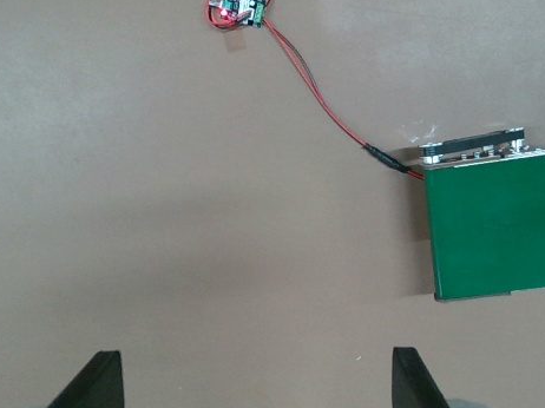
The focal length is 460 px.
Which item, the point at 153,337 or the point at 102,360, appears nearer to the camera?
the point at 102,360

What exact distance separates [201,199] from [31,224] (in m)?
0.233

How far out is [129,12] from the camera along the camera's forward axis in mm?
544

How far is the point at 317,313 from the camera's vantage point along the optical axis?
1.973ft

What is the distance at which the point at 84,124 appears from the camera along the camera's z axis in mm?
579

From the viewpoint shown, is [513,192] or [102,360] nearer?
[102,360]

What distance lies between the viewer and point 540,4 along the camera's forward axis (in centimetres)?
49.7

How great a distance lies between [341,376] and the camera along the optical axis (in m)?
0.617

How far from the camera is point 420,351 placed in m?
0.599

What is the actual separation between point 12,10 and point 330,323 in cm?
56.0

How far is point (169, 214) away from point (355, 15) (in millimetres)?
333

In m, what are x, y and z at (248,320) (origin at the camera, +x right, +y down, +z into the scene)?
(-0.032, 0.153, 0.613)

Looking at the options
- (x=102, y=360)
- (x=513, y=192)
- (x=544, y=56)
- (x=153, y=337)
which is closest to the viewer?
(x=102, y=360)

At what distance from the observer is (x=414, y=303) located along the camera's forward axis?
1.922 feet

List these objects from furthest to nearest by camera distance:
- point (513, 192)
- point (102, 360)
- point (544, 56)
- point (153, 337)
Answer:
point (153, 337)
point (544, 56)
point (513, 192)
point (102, 360)

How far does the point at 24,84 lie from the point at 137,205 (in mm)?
206

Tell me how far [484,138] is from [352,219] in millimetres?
181

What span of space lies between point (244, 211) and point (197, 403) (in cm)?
28.4

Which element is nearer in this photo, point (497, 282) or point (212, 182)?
point (497, 282)

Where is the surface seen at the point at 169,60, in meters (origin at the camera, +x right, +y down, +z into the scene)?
(-0.125, -0.174, 0.551)

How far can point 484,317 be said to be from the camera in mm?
581

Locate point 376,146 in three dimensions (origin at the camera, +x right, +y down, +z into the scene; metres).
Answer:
(0.127, -0.070, 0.549)

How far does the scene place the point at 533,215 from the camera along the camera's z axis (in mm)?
478
